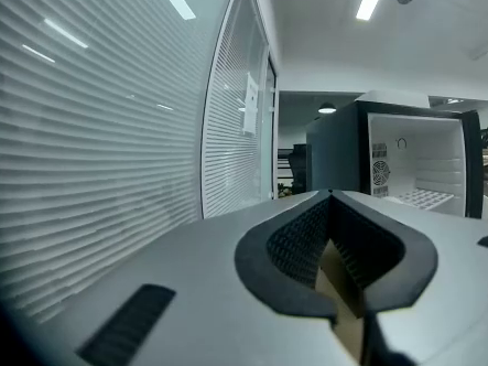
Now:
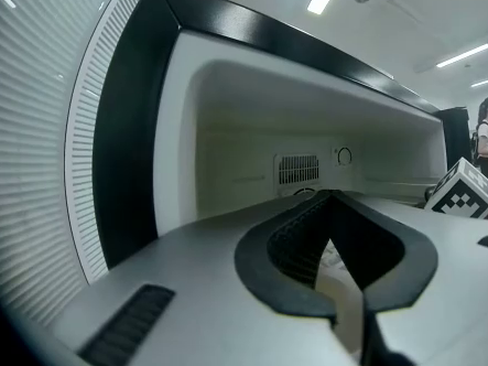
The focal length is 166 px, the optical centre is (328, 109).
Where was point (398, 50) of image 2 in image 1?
[449, 41]
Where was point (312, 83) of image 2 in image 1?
[392, 120]
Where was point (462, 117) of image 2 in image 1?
[474, 119]
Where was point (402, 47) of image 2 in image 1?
[453, 38]
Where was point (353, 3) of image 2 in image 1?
[397, 6]
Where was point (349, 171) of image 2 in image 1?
[406, 157]
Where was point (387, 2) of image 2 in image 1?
out of view
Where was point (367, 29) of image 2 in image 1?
[414, 25]
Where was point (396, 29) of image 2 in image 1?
[443, 20]
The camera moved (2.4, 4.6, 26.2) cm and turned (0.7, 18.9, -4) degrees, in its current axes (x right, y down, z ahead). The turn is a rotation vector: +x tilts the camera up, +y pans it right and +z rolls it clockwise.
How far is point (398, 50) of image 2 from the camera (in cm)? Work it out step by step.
Same point in image 1: (449, 41)
Lens distortion: too large to triangulate
Depth: about 366.3 cm
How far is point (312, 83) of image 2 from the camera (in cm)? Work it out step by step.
Same point in image 1: (392, 120)
Lens distortion: small
Corrected for the turn = (392, 120) rotated by (-0.7, -18.9, 4) degrees = (333, 124)
Parallax in y = 124 - 83 = 41 px
Pixels from centre = 124 - 109 = 15 px
Depth = (focal length * move down - pixels from centre * move ahead) / parallax = (166 * 4.6 - 15 * 26.2) / 41 = (763.6 - 393) / 41 = 370.6 / 41 = 9.0 cm
